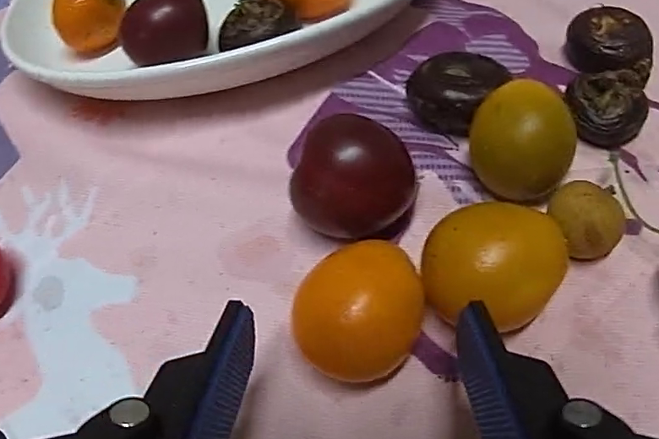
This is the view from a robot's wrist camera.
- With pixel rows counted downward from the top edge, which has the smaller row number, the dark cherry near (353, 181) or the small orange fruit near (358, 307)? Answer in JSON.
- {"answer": "the dark cherry"}
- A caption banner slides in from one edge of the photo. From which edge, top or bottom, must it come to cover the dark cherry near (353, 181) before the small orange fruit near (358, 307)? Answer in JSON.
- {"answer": "top"}
